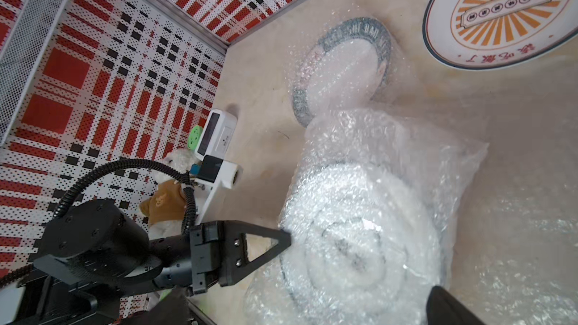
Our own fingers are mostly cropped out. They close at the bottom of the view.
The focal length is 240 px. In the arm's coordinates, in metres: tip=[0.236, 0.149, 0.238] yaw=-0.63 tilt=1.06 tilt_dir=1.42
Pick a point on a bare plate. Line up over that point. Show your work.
Bare plate: at (523, 6)
Where the gripper would land: (442, 294)
Gap right in the picture ≈ 0.144 m
Gap up in the picture ≈ 0.281 m
Picture right, in the arm's axes = (cos(yaw), sin(yaw)) = (cos(-0.63), sin(-0.63)) = (0.808, -0.589)
Picture up, in the arm's axes = (-sin(yaw), cos(yaw)) = (0.589, 0.808)
Move = gap right × picture right + gap up × picture up = 0.144 × (0.808, -0.589) + 0.281 × (0.589, 0.808) = (0.282, 0.142) m
New position = tip + move = (0.236, 0.149) + (0.282, 0.142) = (0.518, 0.291) m
Length of the move = √(0.282² + 0.142²) = 0.316 m
Lined up to begin with (within 0.02 m)? 0.316 ≥ 0.02, so no
